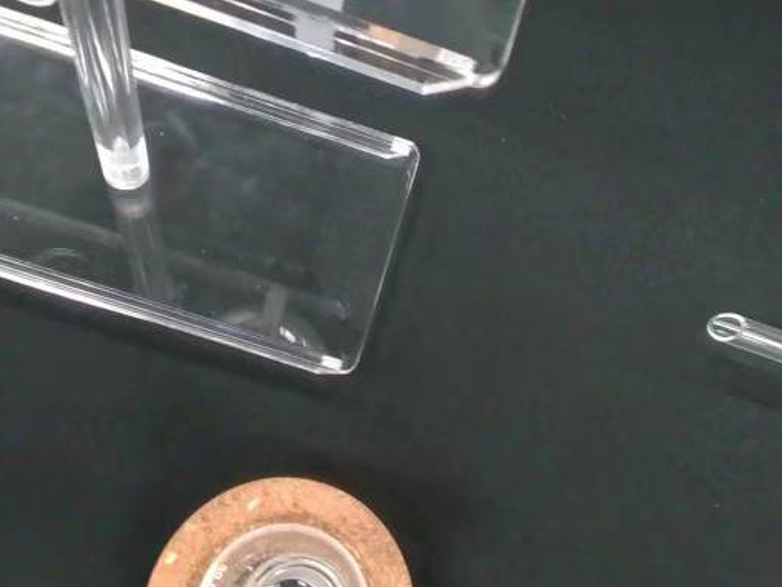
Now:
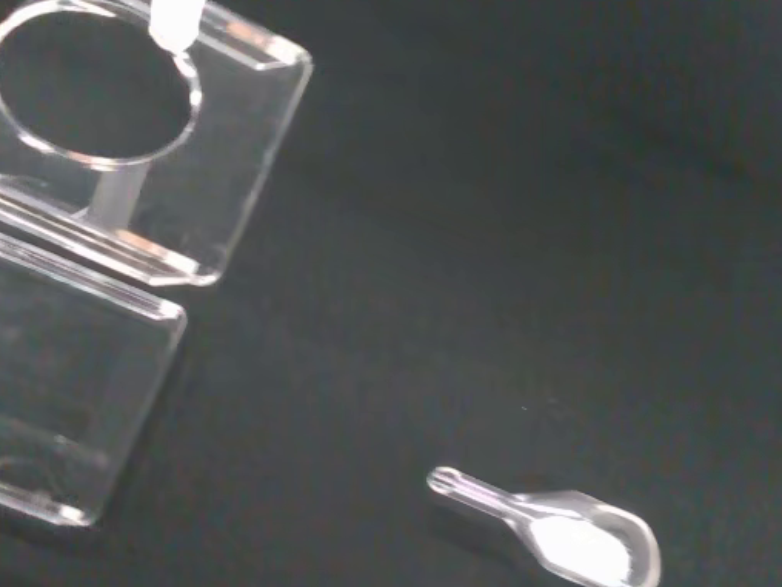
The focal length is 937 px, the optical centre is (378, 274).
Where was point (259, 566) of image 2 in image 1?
[523, 411]
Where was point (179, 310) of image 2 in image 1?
[412, 147]
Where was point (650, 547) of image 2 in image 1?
out of view
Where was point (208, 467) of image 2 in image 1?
[460, 311]
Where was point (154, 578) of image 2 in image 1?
[417, 425]
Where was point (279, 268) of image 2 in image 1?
[514, 93]
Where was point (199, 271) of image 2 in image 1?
[479, 70]
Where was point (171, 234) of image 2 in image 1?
[441, 32]
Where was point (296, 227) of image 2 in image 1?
[529, 44]
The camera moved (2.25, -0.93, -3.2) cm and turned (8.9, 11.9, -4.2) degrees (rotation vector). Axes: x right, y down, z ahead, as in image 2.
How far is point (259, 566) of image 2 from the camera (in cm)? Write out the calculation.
Match in image 1: (523, 411)
Lens distortion: small
Without the rotation = (523, 411) rotated by (-8.9, -11.9, 4.2) degrees = (313, 566)
Disparity in x = 313 - 259 = 54 px
Pixels from centre = 313 - 378 = -65 px
Depth = (focal length * move right - pixels from centre * move ahead) / disparity = (937 * 2.25 - (-65) * (-3.2)) / 54 = (2108.25 - 208) / 54 = 1900.25 / 54 = 35.2 cm
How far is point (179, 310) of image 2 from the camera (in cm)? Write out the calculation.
Match in image 1: (412, 147)
Lens distortion: small
Without the rotation = (412, 147) rotated by (-8.9, -11.9, 4.2) degrees = (220, 289)
Disparity in x = 220 - 179 = 41 px
Pixels from centre = 220 - 378 = -158 px
Depth = (focal length * move right - pixels from centre * move ahead) / disparity = (937 * 2.25 - (-158) * (-3.2)) / 41 = (2108.25 - 505.6) / 41 = 1602.65 / 41 = 39.1 cm
